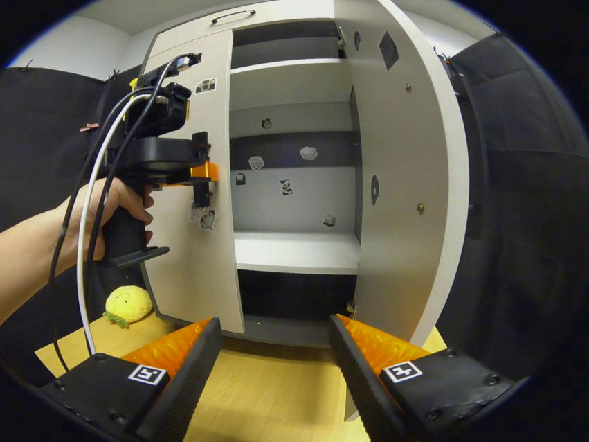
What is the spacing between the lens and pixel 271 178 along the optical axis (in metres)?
0.65

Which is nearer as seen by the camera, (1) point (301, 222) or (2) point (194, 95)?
(2) point (194, 95)

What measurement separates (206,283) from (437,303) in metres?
0.39

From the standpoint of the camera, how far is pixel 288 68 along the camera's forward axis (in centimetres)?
37.3

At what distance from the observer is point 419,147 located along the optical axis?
13.1cm

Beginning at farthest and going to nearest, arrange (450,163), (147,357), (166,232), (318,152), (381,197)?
(318,152), (166,232), (381,197), (450,163), (147,357)

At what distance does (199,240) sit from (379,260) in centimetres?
29.1

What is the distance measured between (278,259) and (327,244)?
15.2cm

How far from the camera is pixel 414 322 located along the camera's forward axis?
128mm

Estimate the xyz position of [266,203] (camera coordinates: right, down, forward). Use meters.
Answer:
(-0.085, -0.061, 0.665)

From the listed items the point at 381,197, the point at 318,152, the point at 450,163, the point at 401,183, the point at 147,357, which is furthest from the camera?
the point at 318,152

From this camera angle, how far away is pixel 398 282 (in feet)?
0.59

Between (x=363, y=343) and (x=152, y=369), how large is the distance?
0.11 meters

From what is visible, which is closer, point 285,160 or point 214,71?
point 214,71

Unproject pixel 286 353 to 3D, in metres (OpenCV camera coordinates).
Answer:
(-0.011, 0.393, 0.486)

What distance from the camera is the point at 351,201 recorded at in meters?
0.63

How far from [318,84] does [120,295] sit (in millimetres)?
937

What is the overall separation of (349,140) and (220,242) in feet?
1.56

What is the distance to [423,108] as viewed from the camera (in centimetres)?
11.1

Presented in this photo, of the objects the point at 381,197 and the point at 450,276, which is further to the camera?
the point at 381,197

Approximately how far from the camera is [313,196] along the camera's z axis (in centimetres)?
64.2

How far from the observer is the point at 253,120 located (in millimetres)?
608

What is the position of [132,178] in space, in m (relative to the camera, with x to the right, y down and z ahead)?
(-0.160, -0.049, 0.175)
